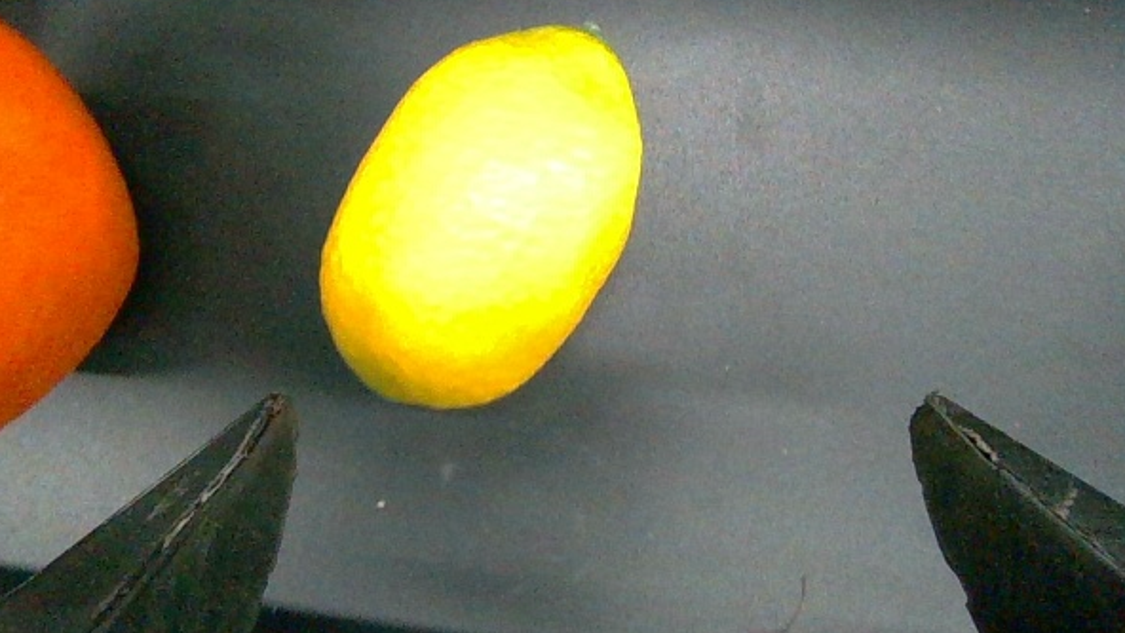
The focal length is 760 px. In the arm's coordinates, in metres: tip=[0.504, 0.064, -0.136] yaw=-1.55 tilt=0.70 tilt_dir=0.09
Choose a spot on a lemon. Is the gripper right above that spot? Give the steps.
Lemon: pixel (483, 217)
Spot straight below the gripper: (584, 409)
Error right in the image ≈ -0.018 m
Error up in the image ≈ 0.033 m
Image right, in the arm's axes = (cos(yaw), sin(yaw)) = (cos(-1.55), sin(-1.55)) = (0.021, -1.000)
Image up, in the arm's axes = (-sin(yaw), cos(yaw)) = (1.000, 0.021)
Move = error right × image right + error up × image up = -0.018 × (0.021, -1.000) + 0.033 × (1.000, 0.021) = (0.033, 0.019) m
Goal = tip + move = (0.504, 0.064) + (0.033, 0.019) = (0.537, 0.083) m
Length of the move = √(0.033² + 0.019²) = 0.038 m
Lined up (within 0.02 m)? 0.038 ≥ 0.02, so no
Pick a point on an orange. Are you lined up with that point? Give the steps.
Orange: pixel (14, 236)
Spot straight below the gripper: (584, 409)
Error right in the image ≈ -0.102 m
Error up in the image ≈ 0.029 m
Image right, in the arm's axes = (cos(yaw), sin(yaw)) = (cos(-1.55), sin(-1.55)) = (0.021, -1.000)
Image up, in the arm's axes = (-sin(yaw), cos(yaw)) = (1.000, 0.021)
Move = error right × image right + error up × image up = -0.102 × (0.021, -1.000) + 0.029 × (1.000, 0.021) = (0.027, 0.103) m
Goal = tip + move = (0.504, 0.064) + (0.027, 0.103) = (0.531, 0.167) m
Length of the move = √(0.027² + 0.103²) = 0.106 m
Lined up (within 0.02 m)? 0.106 ≥ 0.02, so no
